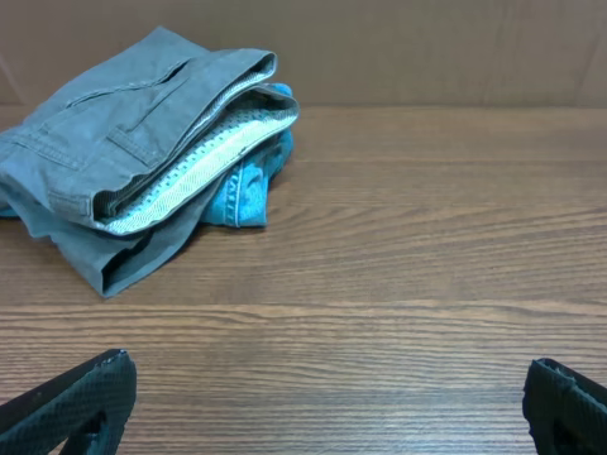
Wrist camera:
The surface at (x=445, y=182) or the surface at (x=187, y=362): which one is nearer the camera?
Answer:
The surface at (x=187, y=362).
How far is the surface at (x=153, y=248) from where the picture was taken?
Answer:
350 mm.
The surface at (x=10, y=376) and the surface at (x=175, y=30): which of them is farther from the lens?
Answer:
The surface at (x=175, y=30).
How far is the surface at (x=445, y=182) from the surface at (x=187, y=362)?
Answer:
314 mm.
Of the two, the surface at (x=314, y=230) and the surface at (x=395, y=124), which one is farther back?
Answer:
The surface at (x=395, y=124).
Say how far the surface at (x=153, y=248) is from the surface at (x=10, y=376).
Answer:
125 mm.
